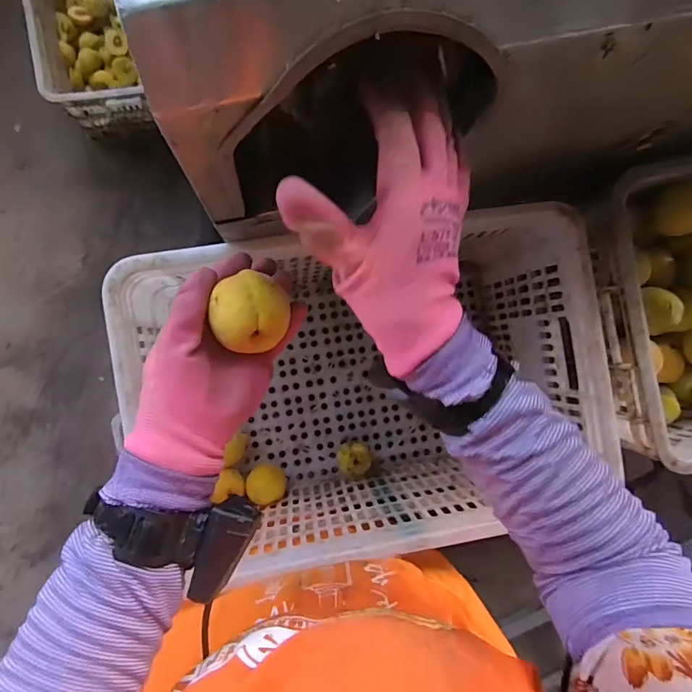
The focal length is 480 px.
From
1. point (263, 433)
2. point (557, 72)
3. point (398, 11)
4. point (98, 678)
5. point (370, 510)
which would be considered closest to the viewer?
point (398, 11)

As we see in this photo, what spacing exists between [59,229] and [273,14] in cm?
144.6

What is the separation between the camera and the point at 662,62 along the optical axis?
0.393 metres

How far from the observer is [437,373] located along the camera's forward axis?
292 mm

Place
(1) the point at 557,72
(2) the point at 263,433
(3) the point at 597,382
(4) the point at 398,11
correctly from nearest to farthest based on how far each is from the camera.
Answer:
(4) the point at 398,11
(1) the point at 557,72
(3) the point at 597,382
(2) the point at 263,433

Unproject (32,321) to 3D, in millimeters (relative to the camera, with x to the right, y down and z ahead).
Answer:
(-899, -70, 1371)

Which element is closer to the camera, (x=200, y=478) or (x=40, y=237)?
(x=200, y=478)

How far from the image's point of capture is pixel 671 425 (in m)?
0.656

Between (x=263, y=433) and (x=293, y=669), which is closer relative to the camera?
(x=293, y=669)

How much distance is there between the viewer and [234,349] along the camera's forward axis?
0.339 meters

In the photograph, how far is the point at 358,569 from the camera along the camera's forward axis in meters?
0.464

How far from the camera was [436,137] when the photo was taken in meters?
0.273

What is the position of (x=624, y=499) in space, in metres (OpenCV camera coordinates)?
(0.177, 0.098, 0.303)

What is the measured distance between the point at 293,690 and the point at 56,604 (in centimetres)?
16.7

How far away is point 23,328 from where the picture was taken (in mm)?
1364

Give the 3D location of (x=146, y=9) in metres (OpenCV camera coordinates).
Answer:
(-0.085, -0.143, 0.203)

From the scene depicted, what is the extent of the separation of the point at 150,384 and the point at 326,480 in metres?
0.490

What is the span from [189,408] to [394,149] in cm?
20.8

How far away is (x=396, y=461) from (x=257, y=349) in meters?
0.493

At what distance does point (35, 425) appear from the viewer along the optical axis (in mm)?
1391

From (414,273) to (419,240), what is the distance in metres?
0.018

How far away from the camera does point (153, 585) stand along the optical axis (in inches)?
12.43

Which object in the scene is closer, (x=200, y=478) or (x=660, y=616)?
(x=660, y=616)
